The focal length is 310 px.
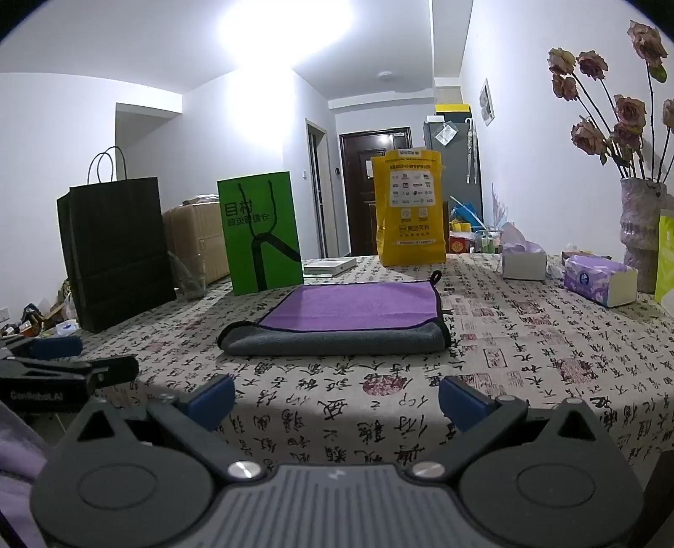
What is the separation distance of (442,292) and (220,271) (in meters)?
0.639

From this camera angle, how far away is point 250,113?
9.438ft

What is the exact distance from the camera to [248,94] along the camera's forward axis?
2.816m

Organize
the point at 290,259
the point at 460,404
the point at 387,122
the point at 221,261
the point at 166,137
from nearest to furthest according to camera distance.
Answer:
the point at 460,404
the point at 290,259
the point at 221,261
the point at 166,137
the point at 387,122

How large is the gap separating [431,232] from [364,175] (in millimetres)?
4495

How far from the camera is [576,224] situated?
92.4 centimetres

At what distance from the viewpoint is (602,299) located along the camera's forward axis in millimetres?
401

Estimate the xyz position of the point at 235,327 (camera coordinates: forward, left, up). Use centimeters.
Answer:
(41.9, 14.6, -3.4)

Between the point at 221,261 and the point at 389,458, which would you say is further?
the point at 221,261

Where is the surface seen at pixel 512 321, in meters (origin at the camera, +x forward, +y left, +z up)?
(0.408, -0.251, -0.027)

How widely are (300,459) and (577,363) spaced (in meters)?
0.320

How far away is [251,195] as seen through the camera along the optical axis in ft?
2.177

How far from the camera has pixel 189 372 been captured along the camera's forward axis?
0.360 metres

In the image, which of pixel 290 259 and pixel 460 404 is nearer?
pixel 460 404

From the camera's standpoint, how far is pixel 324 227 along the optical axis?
436.8 cm

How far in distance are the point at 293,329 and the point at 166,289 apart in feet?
1.485

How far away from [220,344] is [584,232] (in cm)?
118.7

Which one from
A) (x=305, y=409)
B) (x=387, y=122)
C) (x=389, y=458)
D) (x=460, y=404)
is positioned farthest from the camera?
(x=387, y=122)

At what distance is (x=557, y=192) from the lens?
106.2 cm

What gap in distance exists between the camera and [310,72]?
322.1 cm

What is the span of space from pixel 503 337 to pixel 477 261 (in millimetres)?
507

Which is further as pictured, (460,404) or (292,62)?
(292,62)

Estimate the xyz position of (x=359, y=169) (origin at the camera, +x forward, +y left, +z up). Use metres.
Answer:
(4.851, -0.316, 2.205)
